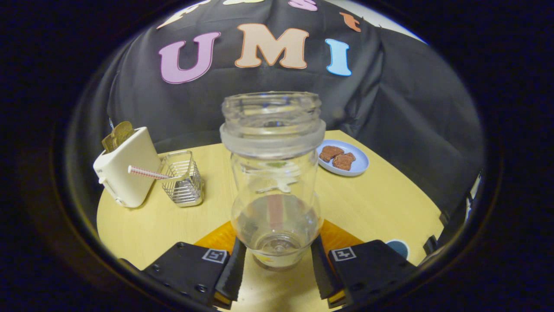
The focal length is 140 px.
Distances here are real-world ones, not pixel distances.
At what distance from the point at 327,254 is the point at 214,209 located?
0.813ft

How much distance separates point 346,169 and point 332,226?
1.039ft

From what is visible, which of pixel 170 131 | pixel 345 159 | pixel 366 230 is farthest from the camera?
pixel 170 131

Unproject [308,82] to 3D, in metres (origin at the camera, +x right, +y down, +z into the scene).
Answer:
(0.135, -0.443, 0.589)

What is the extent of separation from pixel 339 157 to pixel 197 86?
64.4cm

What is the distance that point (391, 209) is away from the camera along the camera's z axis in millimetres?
256

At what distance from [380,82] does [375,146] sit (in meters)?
0.578

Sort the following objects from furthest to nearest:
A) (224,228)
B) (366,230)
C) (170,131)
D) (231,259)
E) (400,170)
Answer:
(400,170) > (170,131) > (366,230) > (224,228) > (231,259)

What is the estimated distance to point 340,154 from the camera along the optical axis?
451mm

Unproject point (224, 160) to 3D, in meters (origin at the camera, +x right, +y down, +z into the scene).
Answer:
(-0.167, -0.005, 0.393)

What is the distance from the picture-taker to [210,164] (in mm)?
368

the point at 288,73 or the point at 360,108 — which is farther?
the point at 360,108

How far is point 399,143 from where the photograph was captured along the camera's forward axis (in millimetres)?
697

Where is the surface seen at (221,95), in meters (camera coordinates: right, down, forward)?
(-0.257, -0.321, 0.508)

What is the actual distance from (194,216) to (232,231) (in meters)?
0.187

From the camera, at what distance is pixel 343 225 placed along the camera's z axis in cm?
24.2

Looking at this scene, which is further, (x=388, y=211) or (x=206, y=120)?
(x=206, y=120)

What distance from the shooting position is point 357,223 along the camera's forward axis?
0.243 m

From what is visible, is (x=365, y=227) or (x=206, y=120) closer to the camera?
(x=365, y=227)

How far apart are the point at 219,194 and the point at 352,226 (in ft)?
0.970

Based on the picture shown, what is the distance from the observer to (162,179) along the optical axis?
0.177 metres

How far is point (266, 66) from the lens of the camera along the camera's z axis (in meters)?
0.486

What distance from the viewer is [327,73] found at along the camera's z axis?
57.8 cm
